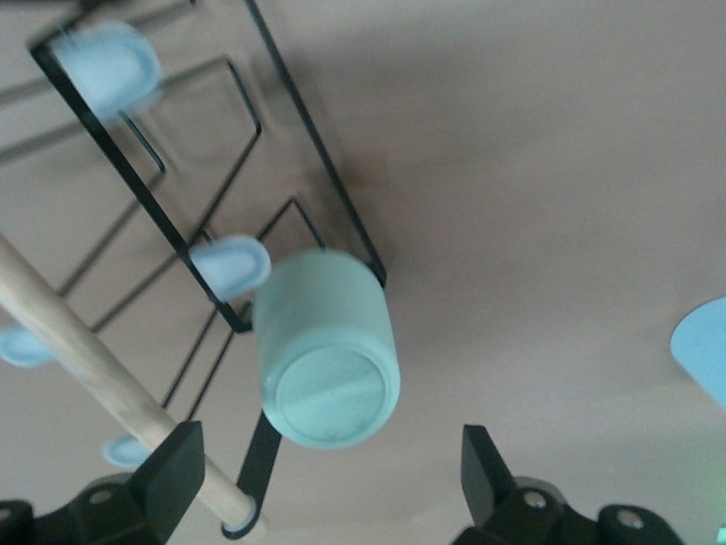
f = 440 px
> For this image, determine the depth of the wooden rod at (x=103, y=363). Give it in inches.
6.1 inches
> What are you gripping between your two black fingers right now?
Nothing appears to be held between your fingers.
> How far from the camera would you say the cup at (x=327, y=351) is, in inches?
7.8 inches
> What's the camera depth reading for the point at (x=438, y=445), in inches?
16.8 inches
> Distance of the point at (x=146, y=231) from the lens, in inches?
12.5 inches
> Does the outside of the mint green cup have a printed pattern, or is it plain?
It's plain
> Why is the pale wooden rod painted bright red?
It isn't red; it's bare, light-coloured wood
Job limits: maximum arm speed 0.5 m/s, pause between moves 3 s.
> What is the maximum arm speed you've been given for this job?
0.5 m/s
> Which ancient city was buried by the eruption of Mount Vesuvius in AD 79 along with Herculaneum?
Pompeii was buried along with Herculaneum.
